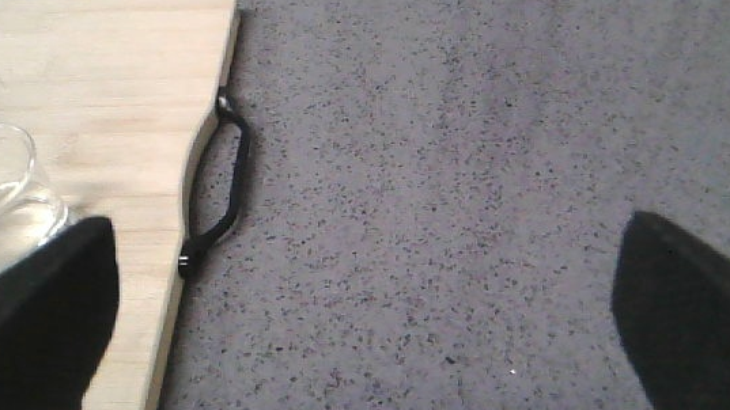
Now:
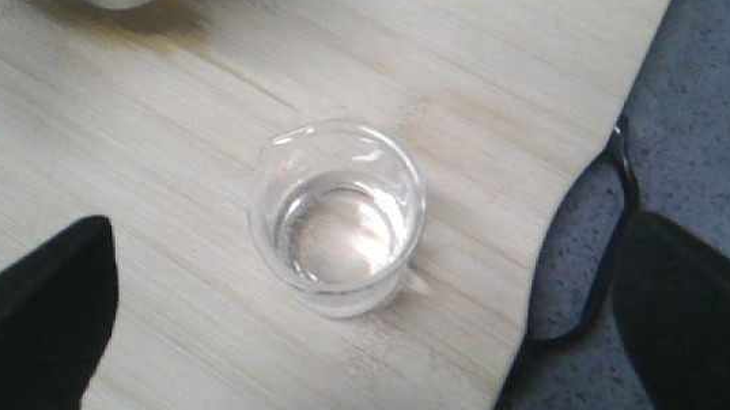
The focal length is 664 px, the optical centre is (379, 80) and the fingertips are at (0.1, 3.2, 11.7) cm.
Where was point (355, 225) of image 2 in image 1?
[30, 223]
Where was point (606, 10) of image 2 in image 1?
[191, 34]
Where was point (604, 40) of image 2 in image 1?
[194, 50]
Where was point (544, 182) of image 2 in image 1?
[174, 143]
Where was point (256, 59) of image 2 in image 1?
out of view
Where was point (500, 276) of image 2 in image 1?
[157, 208]
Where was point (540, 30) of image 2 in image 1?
[148, 62]
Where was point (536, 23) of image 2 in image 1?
[144, 60]
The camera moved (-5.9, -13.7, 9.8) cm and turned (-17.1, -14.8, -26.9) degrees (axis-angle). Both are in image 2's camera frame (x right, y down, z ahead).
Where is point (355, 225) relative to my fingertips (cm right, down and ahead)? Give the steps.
Match in image 1: (30, 223)
Lens distortion: small
With the camera's turn undone = (30, 223) rotated by (17.1, 14.8, 26.9) degrees = (239, -96)
Disparity in y = -96 - 225 = -321 px
Pixels from centre = -96 - 80 = -176 px
Depth = (focal length · move down - pixels from centre · move ahead) / disparity = (664 · (-13.7) - (-176) · 9.8) / (-321) = (-9096.8 - (-1724.8)) / (-321) = -7372 / (-321) = 23.0 cm
Right of the camera = (x - centre x) · depth / focal length = (355 - 379) · 23.0 / 664 = -0.8 cm
Down from the camera = (y - centre y) · depth / focal length = (225 - 80) · 23.0 / 664 = 5.0 cm
Offset = (right, down, depth) - fingertips = (-0.8, 5.0, 23.0) - (0.1, 3.2, 11.7) = (-0.9, 1.8, 11.3) cm
Between the fingers? no
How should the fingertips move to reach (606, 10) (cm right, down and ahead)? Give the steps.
Match in image 1: (191, 34)
Lens distortion: small
With the camera's turn undone = (191, 34) rotated by (17.1, 14.8, 26.9) degrees = (445, -210)
Disparity in y = -210 - 10 = -220 px
Pixels from centre = -210 - 80 = -290 px
Depth = (focal length · move down - pixels from centre · move ahead) / disparity = (664 · (-13.7) - (-290) · 9.8) / (-220) = (-9096.8 - (-2842)) / (-220) = -6254.8 / (-220) = 28.4 cm
Right of the camera = (x - centre x) · depth / focal length = (606 - 379) · 28.4 / 664 = 9.7 cm
Down from the camera = (y - centre y) · depth / focal length = (10 - 80) · 28.4 / 664 = -3.0 cm
Offset = (right, down, depth) - fingertips = (9.7, -3.0, 28.4) - (0.1, 3.2, 11.7) = (9.6, -6.2, 16.7) cm
Between the fingers? no
